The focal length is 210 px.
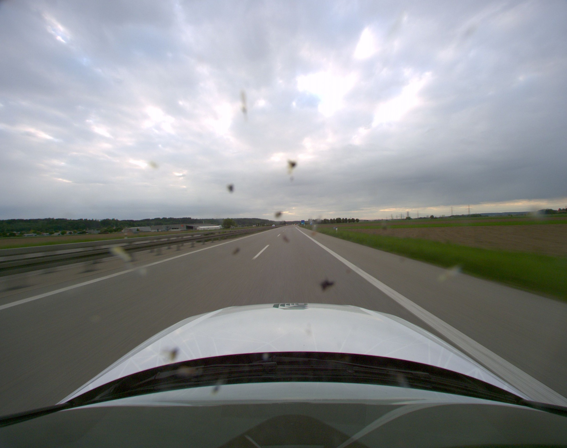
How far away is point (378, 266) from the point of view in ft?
23.9

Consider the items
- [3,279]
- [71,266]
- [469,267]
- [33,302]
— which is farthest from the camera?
[71,266]

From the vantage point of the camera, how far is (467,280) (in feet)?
18.1

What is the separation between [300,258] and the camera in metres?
9.30

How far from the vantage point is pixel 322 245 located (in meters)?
14.5

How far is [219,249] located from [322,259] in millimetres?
7211

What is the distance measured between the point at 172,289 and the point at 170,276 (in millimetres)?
1559

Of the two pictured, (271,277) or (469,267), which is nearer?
(271,277)

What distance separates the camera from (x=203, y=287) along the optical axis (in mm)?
5148

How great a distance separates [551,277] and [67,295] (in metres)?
10.7

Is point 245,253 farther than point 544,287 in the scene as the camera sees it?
Yes

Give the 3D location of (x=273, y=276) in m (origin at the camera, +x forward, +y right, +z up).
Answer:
(6.15, -0.40, -1.53)

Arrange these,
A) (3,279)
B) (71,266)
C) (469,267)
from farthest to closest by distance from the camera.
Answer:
(71,266) → (3,279) → (469,267)

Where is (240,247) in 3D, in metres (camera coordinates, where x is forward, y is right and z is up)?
(13.64, -3.00, -1.60)

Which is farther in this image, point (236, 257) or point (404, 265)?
point (236, 257)

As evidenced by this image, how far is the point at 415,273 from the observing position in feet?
20.7

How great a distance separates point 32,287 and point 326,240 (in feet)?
56.5

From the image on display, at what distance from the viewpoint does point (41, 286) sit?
531 centimetres

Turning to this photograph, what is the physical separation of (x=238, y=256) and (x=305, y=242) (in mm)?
8135

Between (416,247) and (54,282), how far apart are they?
507 inches

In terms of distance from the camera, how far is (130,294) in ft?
15.2

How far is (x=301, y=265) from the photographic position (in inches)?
304

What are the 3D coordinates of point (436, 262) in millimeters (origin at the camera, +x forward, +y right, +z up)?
(7878, 5542, -1466)
